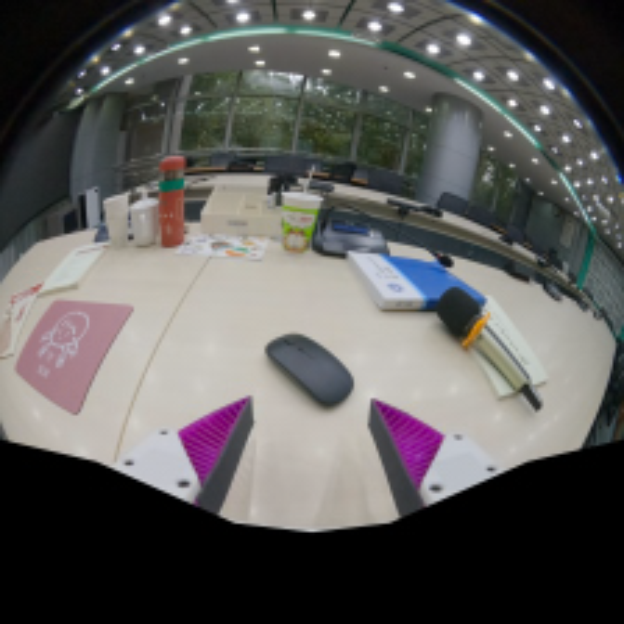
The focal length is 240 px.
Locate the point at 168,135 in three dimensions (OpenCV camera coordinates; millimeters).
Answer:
(-2903, -3553, 3203)

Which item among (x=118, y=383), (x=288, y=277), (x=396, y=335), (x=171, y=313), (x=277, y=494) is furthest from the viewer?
(x=288, y=277)

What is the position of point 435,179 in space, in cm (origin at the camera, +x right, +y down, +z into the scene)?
(196.3, -209.0, 308.8)

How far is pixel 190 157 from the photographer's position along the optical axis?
3.647 m

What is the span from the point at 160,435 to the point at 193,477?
0.113 ft

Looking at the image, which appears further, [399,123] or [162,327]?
[399,123]

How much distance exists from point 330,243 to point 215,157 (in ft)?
13.714

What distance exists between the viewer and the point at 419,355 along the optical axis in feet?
1.079

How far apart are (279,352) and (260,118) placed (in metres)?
5.233

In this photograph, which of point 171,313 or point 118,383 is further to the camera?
point 171,313

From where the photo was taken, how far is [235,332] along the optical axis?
312 mm

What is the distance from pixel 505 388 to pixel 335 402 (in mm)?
284

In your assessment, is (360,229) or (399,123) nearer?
(360,229)

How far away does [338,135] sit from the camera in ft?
13.423

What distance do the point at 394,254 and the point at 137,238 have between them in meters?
0.703

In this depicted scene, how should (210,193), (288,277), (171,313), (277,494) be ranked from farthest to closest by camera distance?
(210,193) > (288,277) > (171,313) > (277,494)

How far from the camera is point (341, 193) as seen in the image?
1518 millimetres

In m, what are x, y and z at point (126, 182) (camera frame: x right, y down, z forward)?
(-4.019, -2.787, 3.463)

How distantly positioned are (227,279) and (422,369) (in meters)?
0.350

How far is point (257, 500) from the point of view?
149 millimetres

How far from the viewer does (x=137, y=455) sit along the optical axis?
0.067 meters

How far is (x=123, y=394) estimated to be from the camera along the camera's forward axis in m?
0.195

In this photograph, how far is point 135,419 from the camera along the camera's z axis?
0.177 metres
